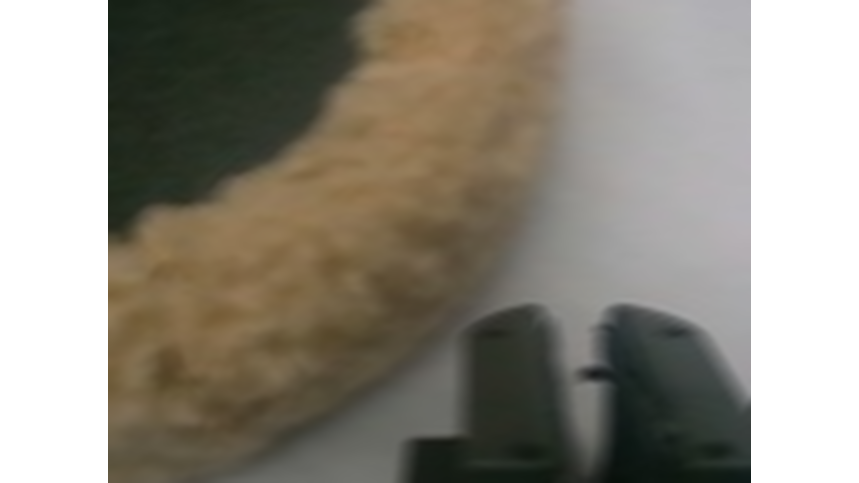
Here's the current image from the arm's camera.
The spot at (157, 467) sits 101 millimetres from the camera.
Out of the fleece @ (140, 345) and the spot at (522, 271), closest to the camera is the fleece @ (140, 345).
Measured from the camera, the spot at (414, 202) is 101 millimetres away.
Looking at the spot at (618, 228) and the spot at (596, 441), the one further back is the spot at (618, 228).
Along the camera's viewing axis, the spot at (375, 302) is 101 millimetres out.
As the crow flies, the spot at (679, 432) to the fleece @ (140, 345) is 52 millimetres.
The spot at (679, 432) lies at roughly 72 millimetres from the camera.
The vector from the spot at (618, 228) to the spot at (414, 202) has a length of 40 millimetres.
